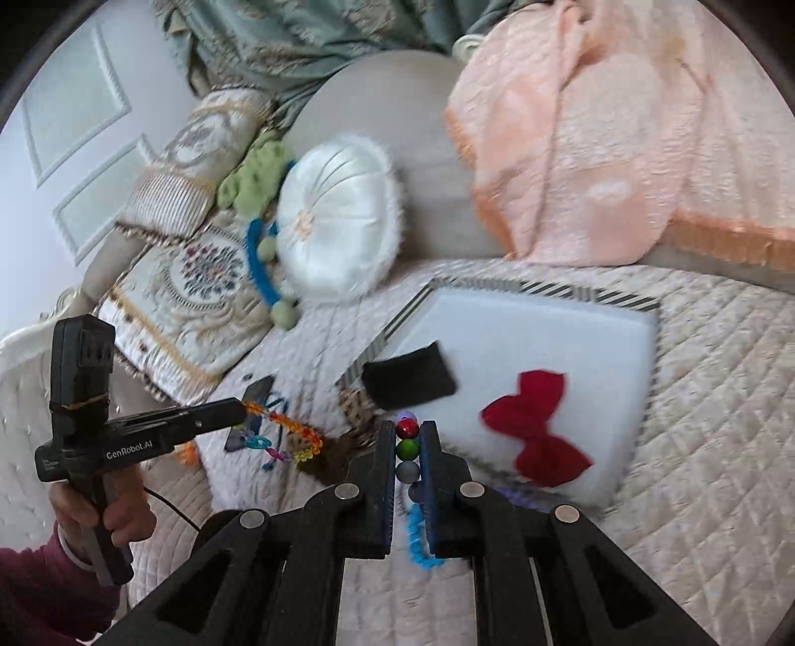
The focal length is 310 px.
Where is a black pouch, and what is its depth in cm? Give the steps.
Position in the image: (418, 377)
Edge pixels: (367, 391), (447, 367)
Apparent size = √((447 − 367)² + (391 − 367)²) = 84 px
Physical size ≈ 9.3 cm
Distance from the camera = focal length × physical size ÷ apparent size = 310 × 9.3 ÷ 84 = 34.3 cm
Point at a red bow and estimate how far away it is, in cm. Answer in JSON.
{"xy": [547, 460], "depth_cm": 21.0}
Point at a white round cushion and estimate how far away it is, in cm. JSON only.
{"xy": [338, 216], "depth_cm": 53.1}
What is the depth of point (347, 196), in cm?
51.3
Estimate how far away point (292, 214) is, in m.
0.623
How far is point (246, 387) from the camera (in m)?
0.577
